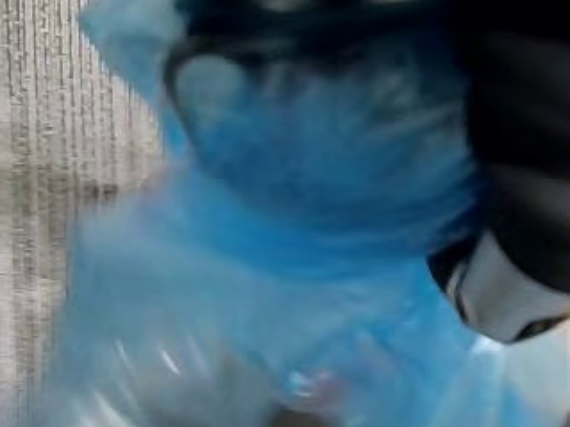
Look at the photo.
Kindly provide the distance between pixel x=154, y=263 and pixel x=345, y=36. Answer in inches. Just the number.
3.6
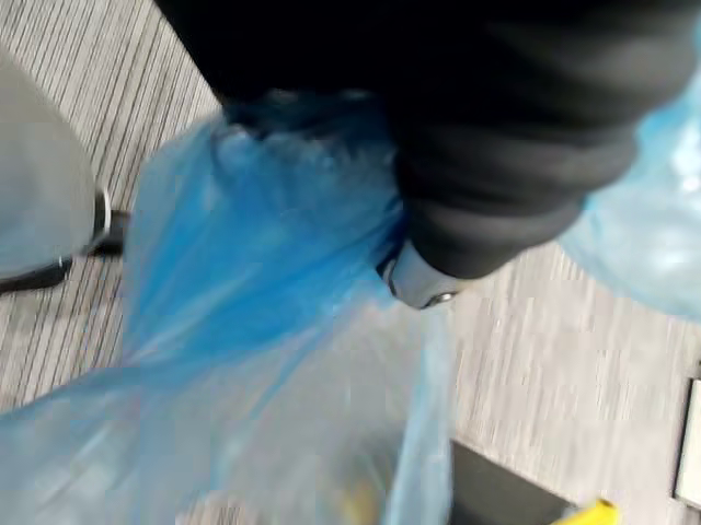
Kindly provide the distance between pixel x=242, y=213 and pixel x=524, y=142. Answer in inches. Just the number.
4.8
